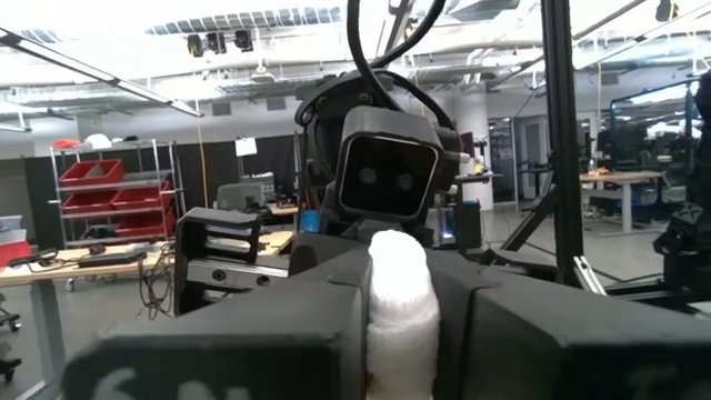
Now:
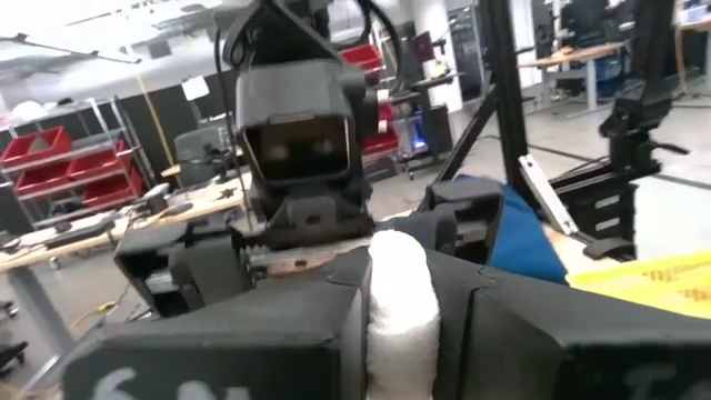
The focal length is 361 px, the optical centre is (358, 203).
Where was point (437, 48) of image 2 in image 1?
[477, 148]
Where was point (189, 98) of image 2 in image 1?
[239, 154]
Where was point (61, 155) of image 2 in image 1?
[112, 184]
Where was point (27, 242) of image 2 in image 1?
[62, 257]
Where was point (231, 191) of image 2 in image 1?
[263, 245]
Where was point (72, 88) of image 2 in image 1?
[140, 129]
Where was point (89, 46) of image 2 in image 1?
[166, 96]
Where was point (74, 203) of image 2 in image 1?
[107, 231]
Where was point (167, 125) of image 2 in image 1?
[211, 175]
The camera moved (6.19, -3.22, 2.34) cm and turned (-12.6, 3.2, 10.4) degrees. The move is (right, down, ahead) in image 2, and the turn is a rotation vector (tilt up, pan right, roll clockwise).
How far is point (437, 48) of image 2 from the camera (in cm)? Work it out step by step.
In image 1: (477, 148)
Lens distortion: small
Corrected for the turn = (477, 148) rotated by (12.6, -3.2, -10.4) degrees = (442, 44)
Disparity in x = 442 - 437 = 5 px, too small to triangulate
Depth by eye ≈ 382.1 cm
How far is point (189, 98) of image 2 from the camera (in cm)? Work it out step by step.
In image 1: (239, 154)
Lens distortion: small
Corrected for the turn = (239, 154) rotated by (12.6, -3.2, -10.4) degrees = (195, 94)
Disparity in x = 195 - 189 = 6 px, too small to triangulate
Depth by eye ≈ 430.7 cm
